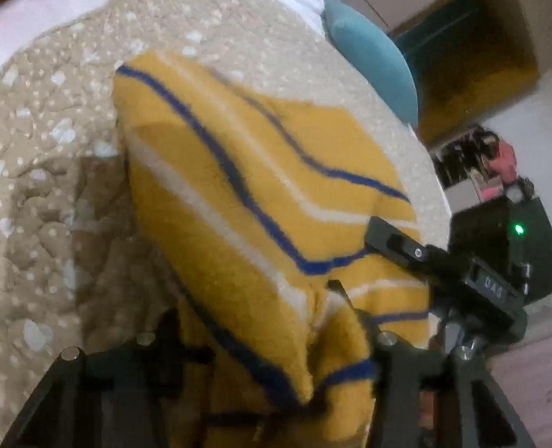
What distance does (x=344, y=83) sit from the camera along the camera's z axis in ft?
1.449

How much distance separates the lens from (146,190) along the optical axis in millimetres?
76

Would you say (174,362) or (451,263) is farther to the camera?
(451,263)

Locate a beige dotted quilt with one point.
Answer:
(28,193)

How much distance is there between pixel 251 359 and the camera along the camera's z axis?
7.3 centimetres

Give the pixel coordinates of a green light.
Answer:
[519, 230]

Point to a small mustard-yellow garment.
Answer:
[252,202]

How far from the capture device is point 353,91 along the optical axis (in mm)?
456

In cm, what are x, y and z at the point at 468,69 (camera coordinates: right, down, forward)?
(223.2, -173.8, 212.0)

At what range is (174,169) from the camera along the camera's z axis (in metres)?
0.076

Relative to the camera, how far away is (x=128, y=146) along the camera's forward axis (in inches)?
2.97

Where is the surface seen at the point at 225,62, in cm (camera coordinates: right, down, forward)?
(-4.4, -14.4, 20.7)

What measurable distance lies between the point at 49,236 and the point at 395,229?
177 mm

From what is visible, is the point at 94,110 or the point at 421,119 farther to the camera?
the point at 421,119

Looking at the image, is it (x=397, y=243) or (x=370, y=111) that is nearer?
(x=397, y=243)

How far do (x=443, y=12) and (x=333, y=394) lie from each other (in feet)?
12.031

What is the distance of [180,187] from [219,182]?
0.041 feet

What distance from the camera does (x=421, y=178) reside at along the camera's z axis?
0.594 m

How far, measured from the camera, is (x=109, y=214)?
104 millimetres

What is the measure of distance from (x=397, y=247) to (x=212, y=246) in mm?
112

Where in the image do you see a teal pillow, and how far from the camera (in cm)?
(371,52), 60.1 cm
